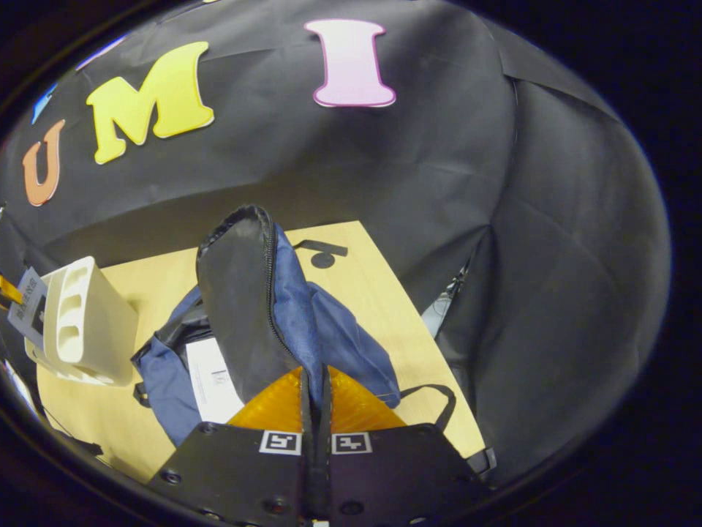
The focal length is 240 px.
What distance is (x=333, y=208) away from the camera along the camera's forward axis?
630 millimetres

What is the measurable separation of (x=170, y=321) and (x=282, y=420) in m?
0.41

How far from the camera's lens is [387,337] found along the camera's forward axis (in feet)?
1.34

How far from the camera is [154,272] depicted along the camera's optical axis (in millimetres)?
498

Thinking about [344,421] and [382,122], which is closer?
[344,421]

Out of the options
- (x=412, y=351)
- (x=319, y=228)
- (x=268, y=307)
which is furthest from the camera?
(x=319, y=228)

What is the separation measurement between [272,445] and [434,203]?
691mm

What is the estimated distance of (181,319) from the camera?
13.18 inches

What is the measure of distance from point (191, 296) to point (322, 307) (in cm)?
29.3

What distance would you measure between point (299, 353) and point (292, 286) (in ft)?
0.15

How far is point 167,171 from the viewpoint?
402 millimetres

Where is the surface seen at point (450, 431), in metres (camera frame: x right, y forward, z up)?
(0.173, 0.263, -0.283)

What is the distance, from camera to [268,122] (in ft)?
1.32

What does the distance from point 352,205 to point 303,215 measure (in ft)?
0.44

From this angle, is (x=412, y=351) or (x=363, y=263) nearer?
(x=412, y=351)

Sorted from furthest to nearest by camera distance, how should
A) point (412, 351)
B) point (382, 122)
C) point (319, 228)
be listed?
point (319, 228) > point (382, 122) > point (412, 351)

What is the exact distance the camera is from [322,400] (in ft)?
0.31

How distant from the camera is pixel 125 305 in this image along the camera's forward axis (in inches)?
13.66

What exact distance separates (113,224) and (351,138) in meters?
0.68

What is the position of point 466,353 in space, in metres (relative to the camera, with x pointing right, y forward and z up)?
(0.552, 0.947, -0.443)

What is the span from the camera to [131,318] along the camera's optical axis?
1.174ft

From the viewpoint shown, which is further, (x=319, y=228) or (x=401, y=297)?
(x=319, y=228)

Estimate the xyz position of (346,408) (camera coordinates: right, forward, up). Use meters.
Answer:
(0.001, 0.086, -0.070)
